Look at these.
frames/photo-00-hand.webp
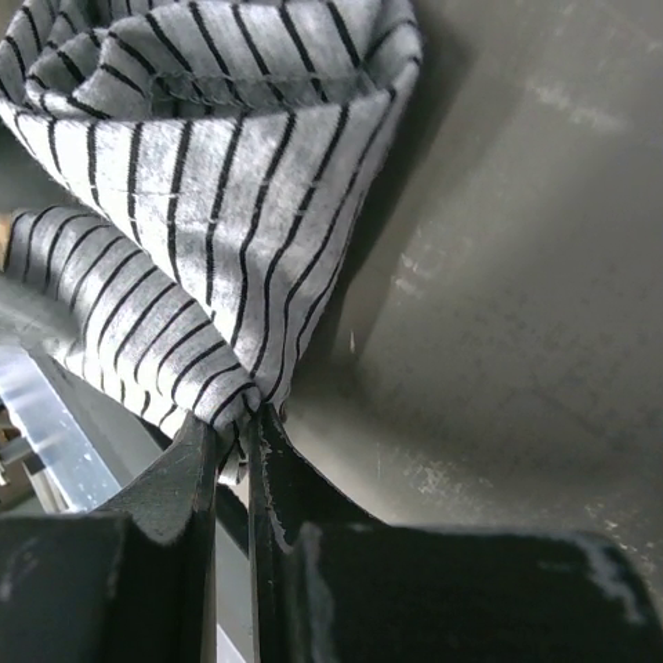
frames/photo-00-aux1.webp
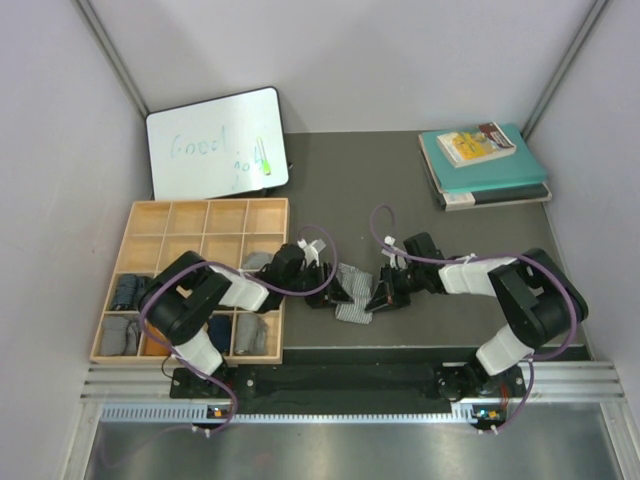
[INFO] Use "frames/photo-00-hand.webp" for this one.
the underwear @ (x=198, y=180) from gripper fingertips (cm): 9
